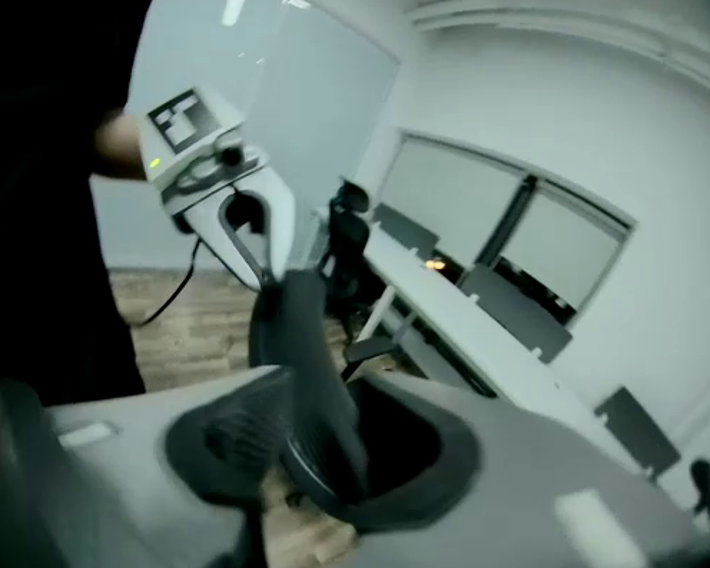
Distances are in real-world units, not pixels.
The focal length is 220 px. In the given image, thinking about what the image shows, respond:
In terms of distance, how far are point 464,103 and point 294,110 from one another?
1453mm

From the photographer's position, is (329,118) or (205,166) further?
(329,118)

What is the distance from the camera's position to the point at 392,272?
1381mm

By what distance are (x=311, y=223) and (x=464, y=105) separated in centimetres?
183.6

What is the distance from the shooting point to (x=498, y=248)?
1542mm

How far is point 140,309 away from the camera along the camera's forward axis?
1.098 metres

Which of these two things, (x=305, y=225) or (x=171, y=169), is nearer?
(x=171, y=169)

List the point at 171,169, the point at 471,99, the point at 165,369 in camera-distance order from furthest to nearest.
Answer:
1. the point at 471,99
2. the point at 165,369
3. the point at 171,169

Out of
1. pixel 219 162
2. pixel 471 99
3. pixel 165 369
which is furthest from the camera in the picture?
pixel 471 99

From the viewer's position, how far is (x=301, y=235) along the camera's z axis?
85.68 inches

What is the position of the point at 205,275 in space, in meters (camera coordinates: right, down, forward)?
(-1.346, -0.054, 1.671)

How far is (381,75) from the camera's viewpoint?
1.477 metres

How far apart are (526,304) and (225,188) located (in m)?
1.632

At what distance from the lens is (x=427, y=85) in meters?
1.601

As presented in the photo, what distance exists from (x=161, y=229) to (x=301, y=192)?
129.1 cm

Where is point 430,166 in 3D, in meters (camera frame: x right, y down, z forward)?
(0.754, -1.114, 1.876)

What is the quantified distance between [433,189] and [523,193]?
0.788 metres

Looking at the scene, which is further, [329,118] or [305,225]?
[305,225]

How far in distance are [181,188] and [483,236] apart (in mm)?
1897

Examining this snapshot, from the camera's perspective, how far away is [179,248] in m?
1.471

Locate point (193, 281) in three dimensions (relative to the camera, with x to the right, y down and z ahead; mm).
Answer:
(-1379, 2, 1556)

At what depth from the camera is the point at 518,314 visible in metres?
1.264

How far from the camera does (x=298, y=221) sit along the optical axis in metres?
2.053
